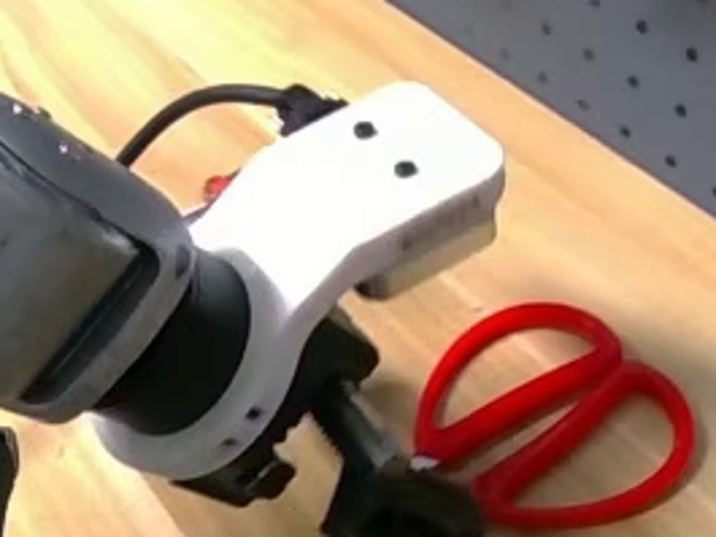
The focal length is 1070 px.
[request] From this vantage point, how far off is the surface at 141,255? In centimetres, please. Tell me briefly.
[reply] About 23.4 centimetres from the camera.
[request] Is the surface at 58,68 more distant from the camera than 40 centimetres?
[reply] Yes.
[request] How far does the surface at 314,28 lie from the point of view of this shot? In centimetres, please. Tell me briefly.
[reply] Around 56.9 centimetres.
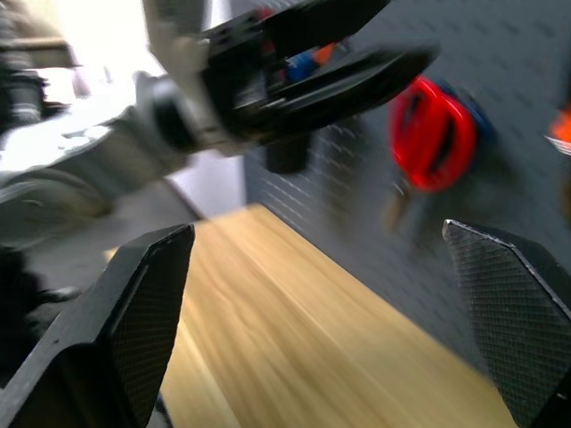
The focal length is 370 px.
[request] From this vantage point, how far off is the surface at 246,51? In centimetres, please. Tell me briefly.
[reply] About 16.5 centimetres from the camera.
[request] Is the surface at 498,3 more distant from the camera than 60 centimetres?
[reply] No.
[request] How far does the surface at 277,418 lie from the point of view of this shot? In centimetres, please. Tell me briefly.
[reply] Around 35.4 centimetres.
